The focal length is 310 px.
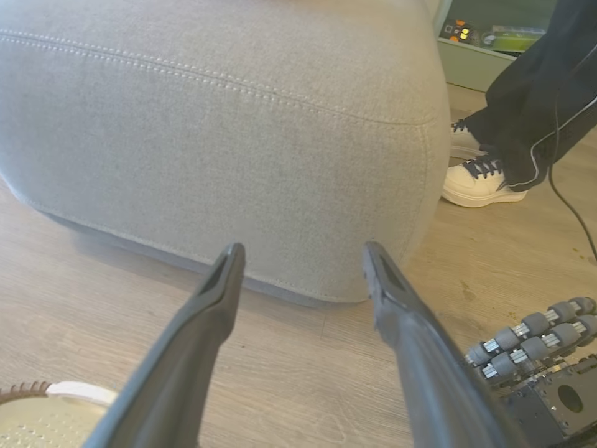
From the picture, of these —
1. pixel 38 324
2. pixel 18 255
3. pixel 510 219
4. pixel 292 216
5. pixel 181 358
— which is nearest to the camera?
pixel 181 358

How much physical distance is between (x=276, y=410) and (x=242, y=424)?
4.3cm

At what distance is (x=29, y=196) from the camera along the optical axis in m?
0.404

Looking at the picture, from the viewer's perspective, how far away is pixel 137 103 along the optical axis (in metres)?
0.269

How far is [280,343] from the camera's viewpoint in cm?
44.9

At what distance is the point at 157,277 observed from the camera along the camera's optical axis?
501 millimetres

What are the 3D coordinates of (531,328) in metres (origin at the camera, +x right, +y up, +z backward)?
(0.237, -0.107, -0.299)

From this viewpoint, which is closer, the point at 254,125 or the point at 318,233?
the point at 254,125

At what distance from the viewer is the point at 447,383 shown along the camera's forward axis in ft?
0.187

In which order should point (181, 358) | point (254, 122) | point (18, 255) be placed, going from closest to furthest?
1. point (181, 358)
2. point (254, 122)
3. point (18, 255)

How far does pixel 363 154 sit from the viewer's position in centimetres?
25.0

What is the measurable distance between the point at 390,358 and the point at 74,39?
20.78 inches

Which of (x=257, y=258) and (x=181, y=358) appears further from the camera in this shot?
(x=257, y=258)

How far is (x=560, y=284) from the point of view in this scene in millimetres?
598

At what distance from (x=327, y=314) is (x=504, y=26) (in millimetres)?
1464

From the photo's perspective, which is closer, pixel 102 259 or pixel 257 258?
pixel 257 258

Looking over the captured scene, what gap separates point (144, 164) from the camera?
304mm

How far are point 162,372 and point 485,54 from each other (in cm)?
163.1

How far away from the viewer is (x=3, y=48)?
28.3cm

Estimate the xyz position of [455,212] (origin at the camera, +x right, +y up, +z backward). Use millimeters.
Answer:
(379, 28, -723)

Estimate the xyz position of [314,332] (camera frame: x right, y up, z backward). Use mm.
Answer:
(24, -163, -466)

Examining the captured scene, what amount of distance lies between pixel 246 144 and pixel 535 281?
0.650 m

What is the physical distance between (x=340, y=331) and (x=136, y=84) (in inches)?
16.00
